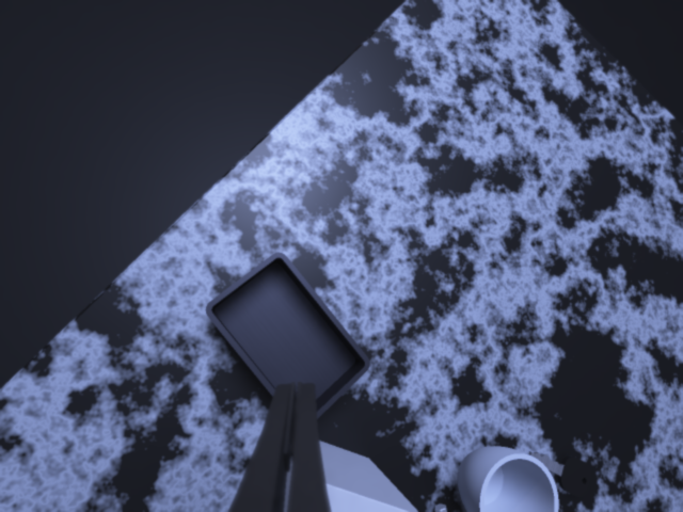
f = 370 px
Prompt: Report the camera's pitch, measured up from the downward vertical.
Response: 18°

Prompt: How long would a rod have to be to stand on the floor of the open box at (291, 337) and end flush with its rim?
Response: 0.8 in

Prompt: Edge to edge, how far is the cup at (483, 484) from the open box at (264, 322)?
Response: 3.6 in

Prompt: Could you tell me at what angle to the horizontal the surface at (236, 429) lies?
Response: 0°

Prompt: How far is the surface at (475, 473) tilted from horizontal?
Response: 85°

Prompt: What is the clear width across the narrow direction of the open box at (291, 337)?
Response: 2.0 in

